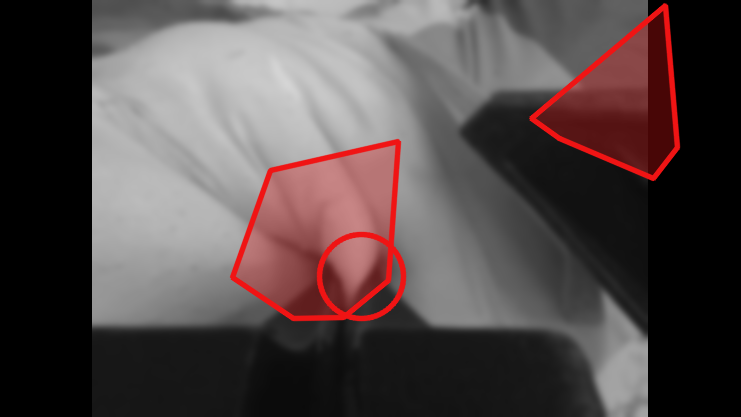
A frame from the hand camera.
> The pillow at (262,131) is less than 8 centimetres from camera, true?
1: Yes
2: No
2: No
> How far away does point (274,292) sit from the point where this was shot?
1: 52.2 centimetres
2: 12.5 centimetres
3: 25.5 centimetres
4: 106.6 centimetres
2: 12.5 centimetres
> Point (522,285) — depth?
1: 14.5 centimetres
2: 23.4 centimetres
1: 14.5 centimetres
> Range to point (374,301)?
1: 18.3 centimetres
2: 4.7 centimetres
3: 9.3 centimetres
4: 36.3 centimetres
3: 9.3 centimetres
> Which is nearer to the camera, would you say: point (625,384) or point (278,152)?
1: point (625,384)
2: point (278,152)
2: point (278,152)
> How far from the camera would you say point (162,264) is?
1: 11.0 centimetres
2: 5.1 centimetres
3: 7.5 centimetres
1: 11.0 centimetres
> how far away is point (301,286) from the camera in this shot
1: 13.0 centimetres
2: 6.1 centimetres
1: 13.0 centimetres
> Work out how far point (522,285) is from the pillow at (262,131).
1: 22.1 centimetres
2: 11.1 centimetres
2: 11.1 centimetres
